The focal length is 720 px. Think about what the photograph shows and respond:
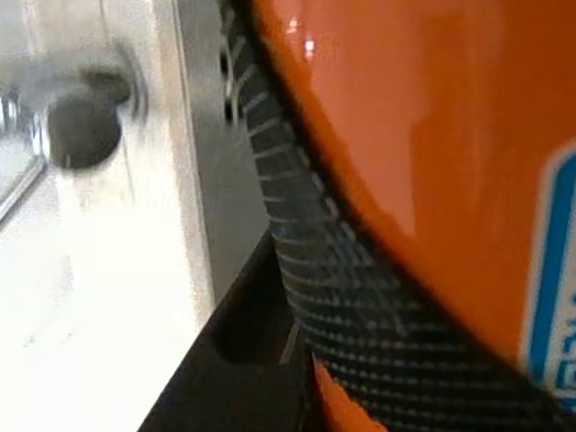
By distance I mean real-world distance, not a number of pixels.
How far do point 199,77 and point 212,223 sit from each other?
0.100 metres

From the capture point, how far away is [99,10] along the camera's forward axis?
50.0 cm

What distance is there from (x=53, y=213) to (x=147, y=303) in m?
0.096

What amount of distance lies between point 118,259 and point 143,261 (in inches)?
0.99

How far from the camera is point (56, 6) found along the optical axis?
1.627ft

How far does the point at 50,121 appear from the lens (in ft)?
1.373

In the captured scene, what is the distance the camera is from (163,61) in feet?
1.463

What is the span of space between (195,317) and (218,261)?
1.86 inches

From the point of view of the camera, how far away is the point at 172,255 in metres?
0.528

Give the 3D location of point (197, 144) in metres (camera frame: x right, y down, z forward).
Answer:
(-0.055, -0.046, 0.483)

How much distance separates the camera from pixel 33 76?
44.2 cm

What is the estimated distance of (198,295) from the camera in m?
0.520

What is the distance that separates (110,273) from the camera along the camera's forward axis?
59.2 centimetres

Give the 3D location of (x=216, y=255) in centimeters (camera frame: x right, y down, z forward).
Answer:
(-4.5, 2.7, 51.1)

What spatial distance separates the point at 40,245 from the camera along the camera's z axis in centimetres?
56.2

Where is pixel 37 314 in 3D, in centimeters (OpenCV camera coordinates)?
(-17.8, 7.2, 58.1)
